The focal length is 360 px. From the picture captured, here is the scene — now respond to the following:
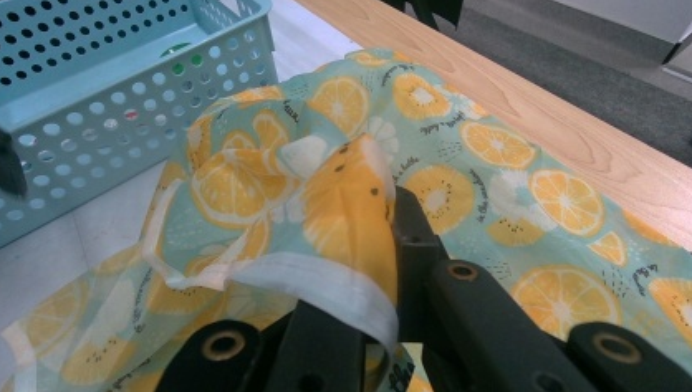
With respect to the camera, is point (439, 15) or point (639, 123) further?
point (439, 15)

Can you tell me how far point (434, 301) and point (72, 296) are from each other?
0.188 m

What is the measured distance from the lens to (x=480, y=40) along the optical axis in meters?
1.442

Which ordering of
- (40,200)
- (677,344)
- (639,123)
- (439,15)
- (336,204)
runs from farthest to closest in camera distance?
1. (439,15)
2. (639,123)
3. (40,200)
4. (677,344)
5. (336,204)

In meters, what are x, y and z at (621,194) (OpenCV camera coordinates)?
(0.207, -0.001, 0.268)

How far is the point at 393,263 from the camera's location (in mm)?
77

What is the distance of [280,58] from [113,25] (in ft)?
0.603

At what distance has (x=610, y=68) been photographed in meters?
1.269

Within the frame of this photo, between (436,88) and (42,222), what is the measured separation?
0.314 metres

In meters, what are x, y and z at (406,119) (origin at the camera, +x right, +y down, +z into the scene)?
(0.043, -0.054, 0.257)

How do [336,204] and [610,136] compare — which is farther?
[610,136]

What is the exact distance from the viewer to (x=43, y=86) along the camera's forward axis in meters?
0.374

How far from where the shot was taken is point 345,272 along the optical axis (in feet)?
0.232

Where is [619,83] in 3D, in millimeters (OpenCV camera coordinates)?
(942, -387, 1227)

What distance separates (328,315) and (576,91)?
1456 millimetres

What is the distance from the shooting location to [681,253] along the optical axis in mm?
211

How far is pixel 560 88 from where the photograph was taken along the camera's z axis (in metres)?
1.239

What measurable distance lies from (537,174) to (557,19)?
1559 millimetres

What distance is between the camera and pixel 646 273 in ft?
0.682

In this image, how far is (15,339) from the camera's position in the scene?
0.162 m

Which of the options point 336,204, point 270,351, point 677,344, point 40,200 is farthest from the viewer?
point 40,200

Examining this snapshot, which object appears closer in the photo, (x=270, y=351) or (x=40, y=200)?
(x=270, y=351)

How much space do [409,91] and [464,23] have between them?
148.7cm
